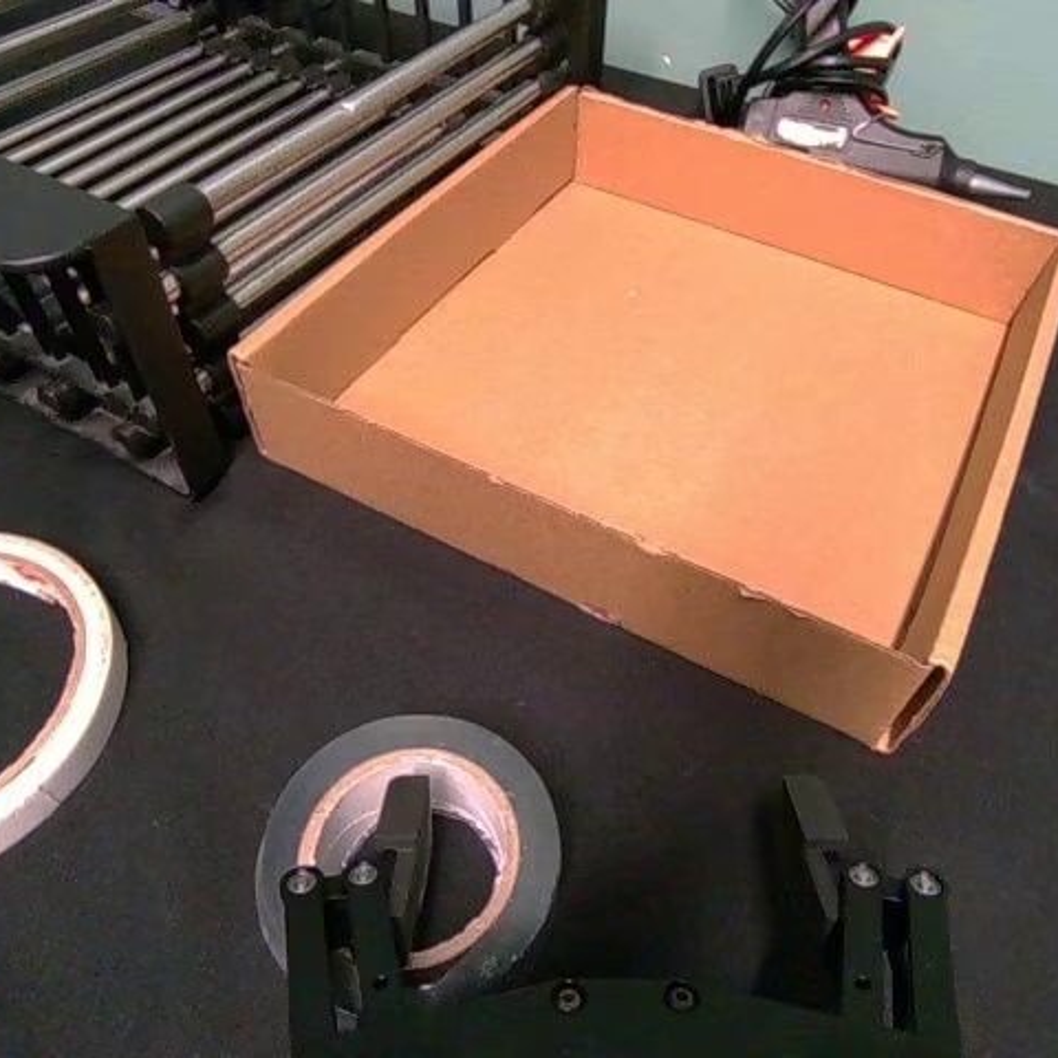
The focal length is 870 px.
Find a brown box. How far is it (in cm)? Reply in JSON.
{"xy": [571, 554], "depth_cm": 22.0}
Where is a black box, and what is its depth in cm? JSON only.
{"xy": [133, 245], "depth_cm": 19.5}
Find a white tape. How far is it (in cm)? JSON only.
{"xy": [78, 664], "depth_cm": 20.5}
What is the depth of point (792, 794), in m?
0.174
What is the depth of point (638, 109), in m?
0.343
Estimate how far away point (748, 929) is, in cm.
18.6
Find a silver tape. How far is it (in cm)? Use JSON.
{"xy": [340, 785], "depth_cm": 18.9}
